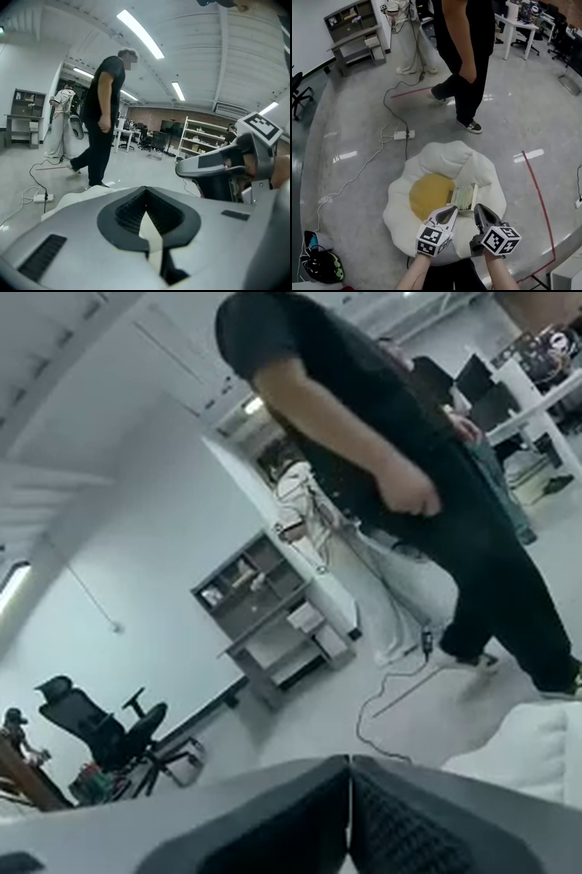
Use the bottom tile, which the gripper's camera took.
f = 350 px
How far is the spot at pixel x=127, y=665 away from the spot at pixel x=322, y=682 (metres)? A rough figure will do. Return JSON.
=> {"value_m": 2.2}
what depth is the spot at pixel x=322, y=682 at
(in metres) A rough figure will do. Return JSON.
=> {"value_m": 2.8}
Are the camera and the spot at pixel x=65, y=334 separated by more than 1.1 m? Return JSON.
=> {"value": true}
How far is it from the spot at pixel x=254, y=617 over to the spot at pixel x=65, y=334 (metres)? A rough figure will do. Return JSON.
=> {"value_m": 2.6}
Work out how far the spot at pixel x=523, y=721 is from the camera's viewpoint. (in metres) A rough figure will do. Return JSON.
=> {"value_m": 0.5}
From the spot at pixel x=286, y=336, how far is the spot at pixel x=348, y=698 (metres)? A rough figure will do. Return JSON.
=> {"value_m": 2.0}
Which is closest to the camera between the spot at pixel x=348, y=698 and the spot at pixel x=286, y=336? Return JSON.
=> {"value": "spot at pixel x=286, y=336"}
